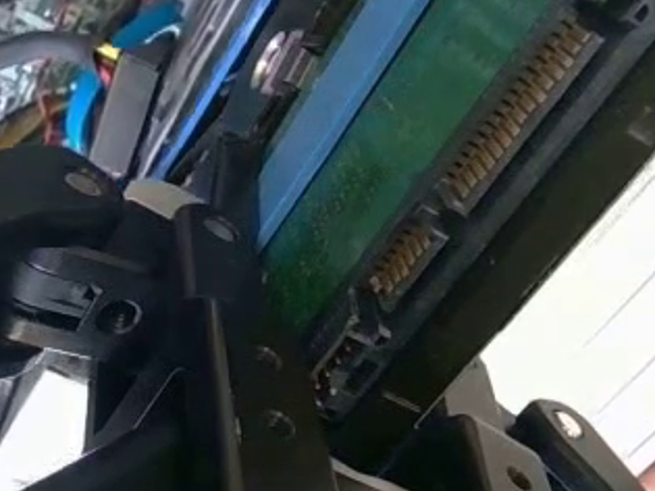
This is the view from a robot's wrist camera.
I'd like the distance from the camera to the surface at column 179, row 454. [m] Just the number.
0.082
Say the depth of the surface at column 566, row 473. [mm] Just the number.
116
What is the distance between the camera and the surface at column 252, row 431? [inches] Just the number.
3.2
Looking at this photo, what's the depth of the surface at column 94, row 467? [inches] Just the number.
3.0
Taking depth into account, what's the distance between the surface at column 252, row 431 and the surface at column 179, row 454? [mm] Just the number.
8
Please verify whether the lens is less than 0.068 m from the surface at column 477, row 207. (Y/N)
N
